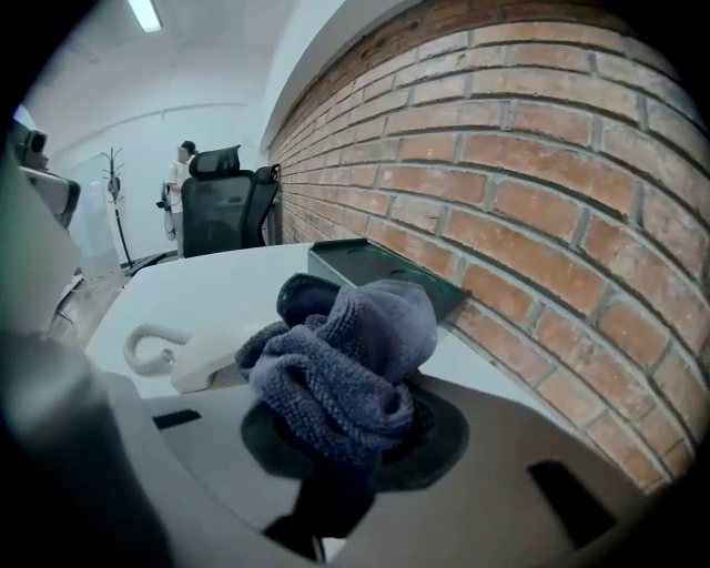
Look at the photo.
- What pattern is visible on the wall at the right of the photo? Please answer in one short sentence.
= The wall shows staggered rows of reddish-orange bricks separated by grey mortar lines.
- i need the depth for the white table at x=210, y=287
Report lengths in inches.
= 10.7
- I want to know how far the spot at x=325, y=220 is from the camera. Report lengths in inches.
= 23.4
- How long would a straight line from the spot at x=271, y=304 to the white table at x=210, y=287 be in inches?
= 5.9
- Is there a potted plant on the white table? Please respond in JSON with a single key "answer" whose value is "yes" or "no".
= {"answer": "no"}
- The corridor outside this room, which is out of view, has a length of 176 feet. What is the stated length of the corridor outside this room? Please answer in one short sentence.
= The corridor is 176 feet long.
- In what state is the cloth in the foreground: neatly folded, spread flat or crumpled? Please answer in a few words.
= Crumpled in a heap
